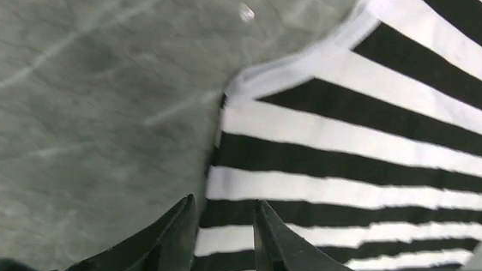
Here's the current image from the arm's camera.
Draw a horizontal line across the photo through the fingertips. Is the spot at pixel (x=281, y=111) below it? No.
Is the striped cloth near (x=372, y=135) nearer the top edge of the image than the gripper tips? Yes.
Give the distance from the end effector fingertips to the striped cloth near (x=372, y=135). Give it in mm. Close to 128 mm.
